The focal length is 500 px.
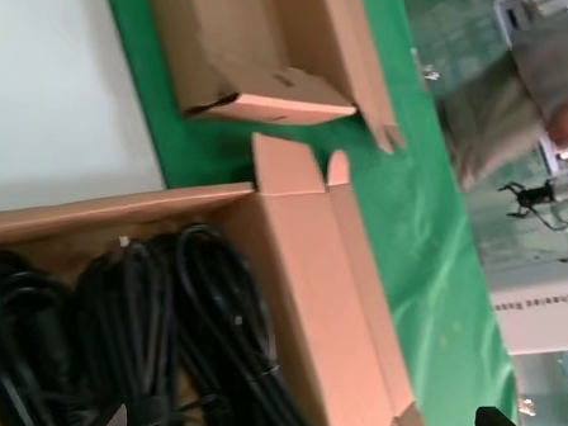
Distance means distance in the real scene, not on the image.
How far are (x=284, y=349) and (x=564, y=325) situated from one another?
1469mm

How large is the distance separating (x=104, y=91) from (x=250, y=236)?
13.2 cm

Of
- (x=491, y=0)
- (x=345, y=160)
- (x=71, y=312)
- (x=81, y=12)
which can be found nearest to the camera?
(x=71, y=312)

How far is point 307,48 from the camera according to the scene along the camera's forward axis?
48.2cm

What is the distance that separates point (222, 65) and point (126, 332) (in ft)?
0.645

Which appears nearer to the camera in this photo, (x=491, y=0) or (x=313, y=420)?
(x=313, y=420)

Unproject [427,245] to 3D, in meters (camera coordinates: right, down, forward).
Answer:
(0.187, 0.042, 0.645)

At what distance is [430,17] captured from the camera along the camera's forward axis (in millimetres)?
3472

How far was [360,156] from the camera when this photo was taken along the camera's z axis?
1.849ft

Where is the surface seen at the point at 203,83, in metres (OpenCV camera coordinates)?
(-0.052, -0.084, 0.323)

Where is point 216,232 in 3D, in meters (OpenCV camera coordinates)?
(-0.043, 0.012, 0.312)

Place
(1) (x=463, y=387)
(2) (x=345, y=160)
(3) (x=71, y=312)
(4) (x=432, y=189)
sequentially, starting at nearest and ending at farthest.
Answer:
1. (3) (x=71, y=312)
2. (2) (x=345, y=160)
3. (1) (x=463, y=387)
4. (4) (x=432, y=189)

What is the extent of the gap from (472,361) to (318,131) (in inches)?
15.37

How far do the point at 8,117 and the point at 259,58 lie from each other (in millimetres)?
242

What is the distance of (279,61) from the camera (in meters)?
0.479

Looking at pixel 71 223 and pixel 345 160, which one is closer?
pixel 71 223

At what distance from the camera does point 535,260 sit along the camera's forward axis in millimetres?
1633

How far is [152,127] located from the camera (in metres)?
0.336

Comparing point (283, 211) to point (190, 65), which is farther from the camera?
point (283, 211)

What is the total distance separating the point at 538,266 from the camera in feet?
5.239

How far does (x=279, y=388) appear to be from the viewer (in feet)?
0.943

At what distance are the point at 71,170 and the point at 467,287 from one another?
59.2 centimetres

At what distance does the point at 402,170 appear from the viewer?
645 mm
